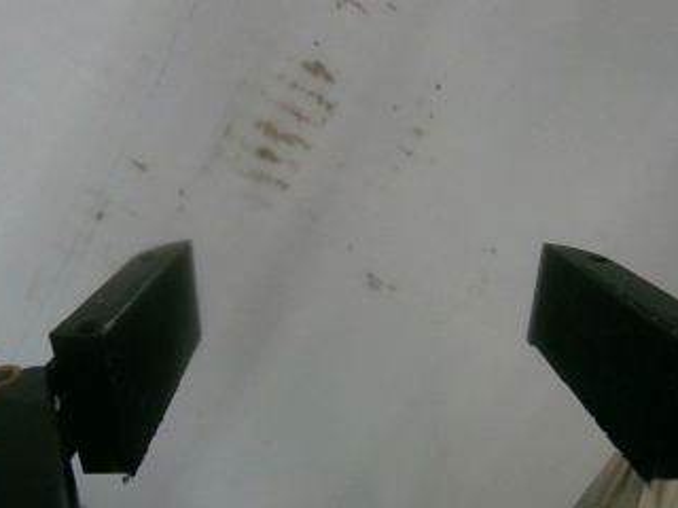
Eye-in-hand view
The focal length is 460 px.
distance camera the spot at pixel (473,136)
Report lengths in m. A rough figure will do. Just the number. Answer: 0.22
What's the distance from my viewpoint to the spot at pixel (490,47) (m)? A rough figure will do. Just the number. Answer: 0.21
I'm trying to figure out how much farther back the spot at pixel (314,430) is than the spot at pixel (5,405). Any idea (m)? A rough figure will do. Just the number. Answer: 0.18
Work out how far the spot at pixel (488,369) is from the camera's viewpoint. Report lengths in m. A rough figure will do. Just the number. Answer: 0.24
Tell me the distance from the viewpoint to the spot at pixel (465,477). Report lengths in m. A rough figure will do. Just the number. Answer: 0.25
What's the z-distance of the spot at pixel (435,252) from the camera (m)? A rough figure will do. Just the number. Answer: 0.23
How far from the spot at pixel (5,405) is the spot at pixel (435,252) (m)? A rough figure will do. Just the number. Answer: 0.19
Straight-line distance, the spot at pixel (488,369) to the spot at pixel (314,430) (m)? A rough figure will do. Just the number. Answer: 0.10
